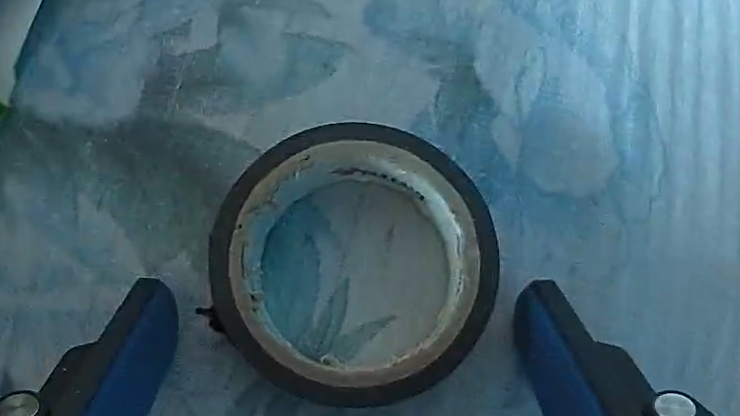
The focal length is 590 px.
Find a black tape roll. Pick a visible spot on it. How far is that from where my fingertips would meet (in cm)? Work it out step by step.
Where the fingertips would meet: pixel (350, 294), depth ≈ 12.9 cm
Black tape roll: pixel (331, 154), depth ≈ 13.1 cm
Ahead = object depth - fingertip depth = 13.1 - 12.9 = 0.2 cm
Right of the fingertips ≈ -0.4 cm
Down from the fingertips ≈ -3.2 cm
Straight-line distance = √(ahead² + right² + down²) = √(0.2² + (-0.4)² + (-3.2)²) = 3.2 cm
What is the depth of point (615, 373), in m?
0.09
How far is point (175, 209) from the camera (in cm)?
14.2
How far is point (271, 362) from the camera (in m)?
0.11
